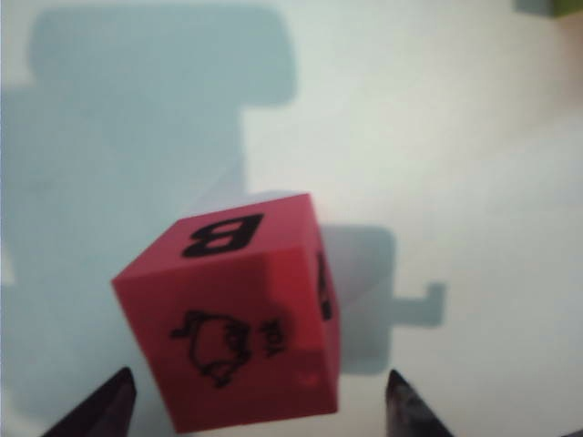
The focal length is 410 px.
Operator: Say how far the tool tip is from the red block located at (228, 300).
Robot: 2 cm
